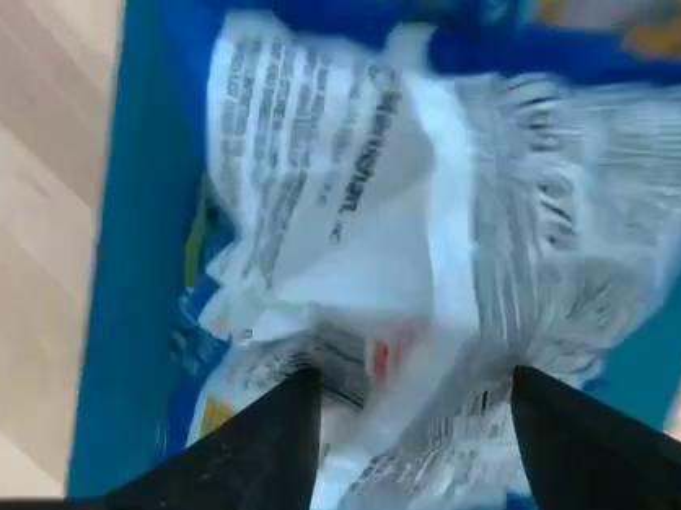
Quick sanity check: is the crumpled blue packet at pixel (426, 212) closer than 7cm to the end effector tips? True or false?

true

